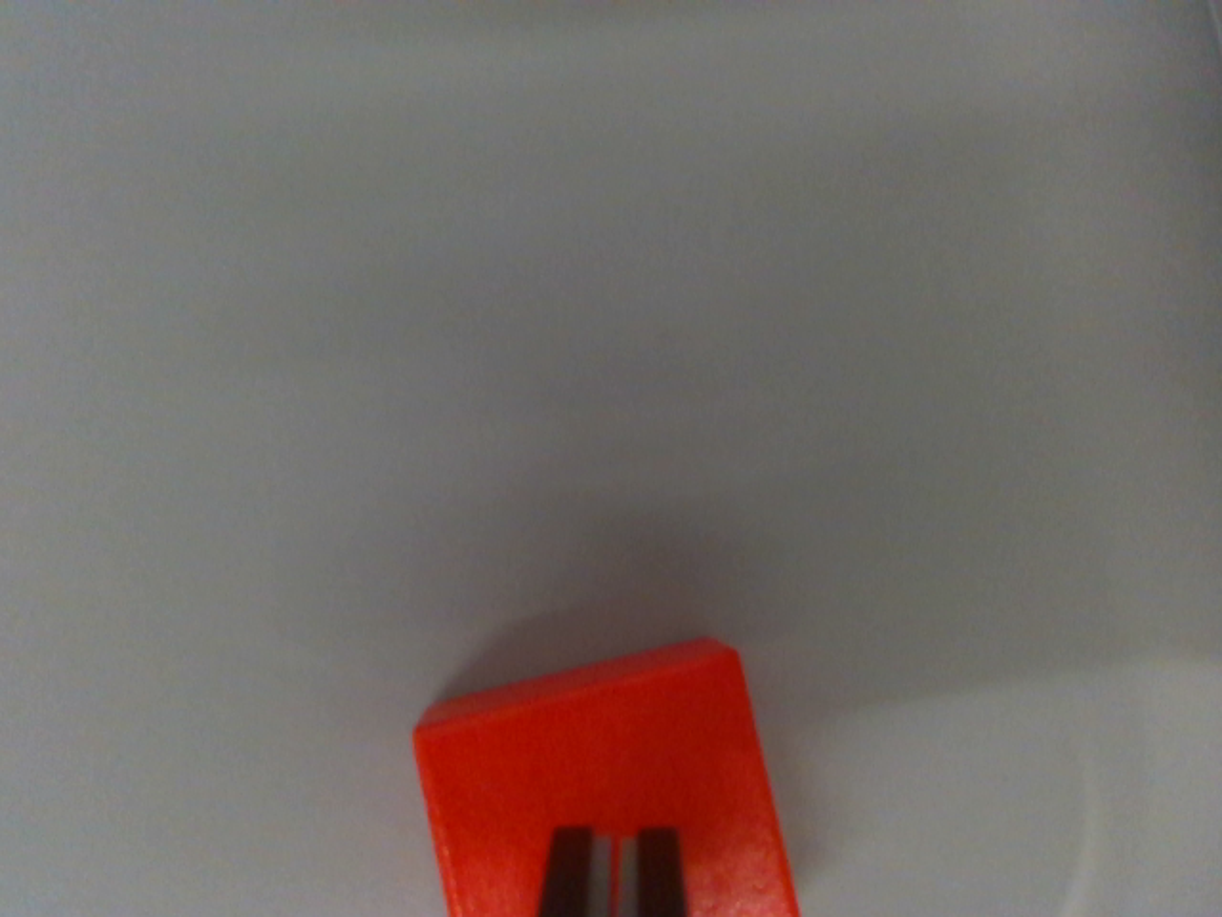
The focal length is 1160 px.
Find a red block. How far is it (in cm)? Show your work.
Position in the image: (634, 744)
Opposite edges: (437, 849), (764, 774)
Size in the image = √((764 - 437)² + (849 - 774)²) = 335 px
Actual size ≈ 4.3 cm
Depth = focal length · actual size / size in the image = 1160 · 4.3 / 335 = 14.9 cm
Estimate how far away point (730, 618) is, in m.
0.17
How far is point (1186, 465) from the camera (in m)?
0.18
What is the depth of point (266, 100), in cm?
17.0
